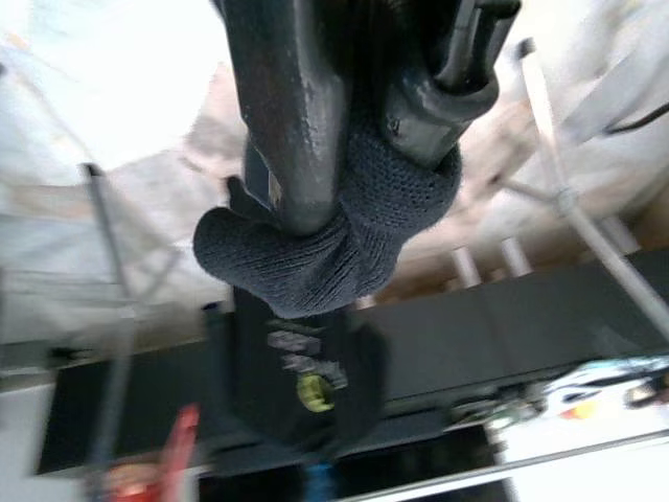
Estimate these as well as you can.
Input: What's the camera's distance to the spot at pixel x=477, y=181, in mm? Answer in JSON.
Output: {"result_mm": 1321}
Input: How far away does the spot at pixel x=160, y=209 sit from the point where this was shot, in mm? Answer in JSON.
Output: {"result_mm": 1165}
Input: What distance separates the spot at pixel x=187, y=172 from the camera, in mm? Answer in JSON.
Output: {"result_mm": 1071}
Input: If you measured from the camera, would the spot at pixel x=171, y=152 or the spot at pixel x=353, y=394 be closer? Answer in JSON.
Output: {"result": "spot at pixel x=353, y=394"}
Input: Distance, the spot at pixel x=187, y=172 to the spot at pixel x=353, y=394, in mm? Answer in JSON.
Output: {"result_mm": 693}
